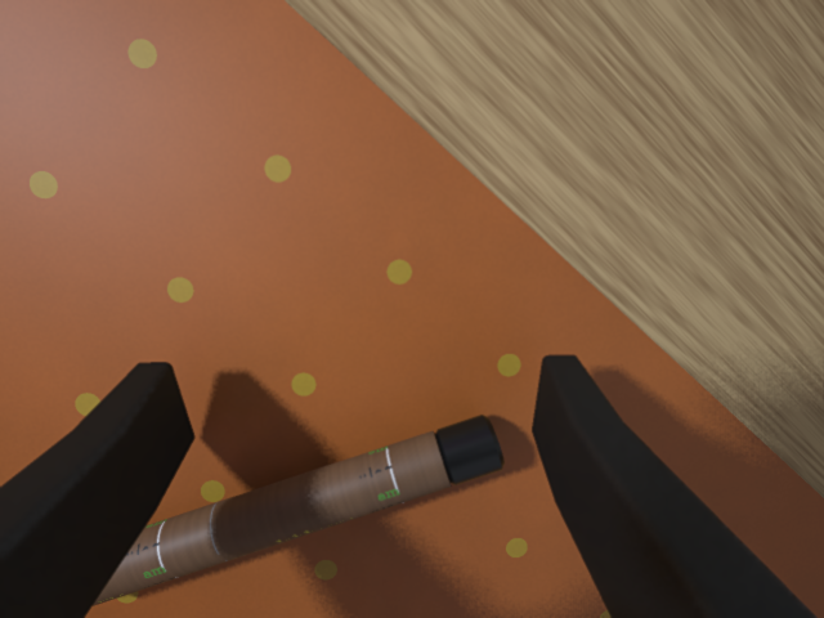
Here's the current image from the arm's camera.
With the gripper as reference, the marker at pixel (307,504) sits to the left.
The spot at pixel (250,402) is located 1.1 inches from the end effector's fingertips.
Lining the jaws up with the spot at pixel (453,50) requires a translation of 0.8 inches right and 2.4 inches up.
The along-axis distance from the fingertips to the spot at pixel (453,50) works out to 1.4 inches.
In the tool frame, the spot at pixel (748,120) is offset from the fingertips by 3.3 inches right, 1.8 inches up and 1.4 inches forward.
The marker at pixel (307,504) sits 3.8 inches from the camera.
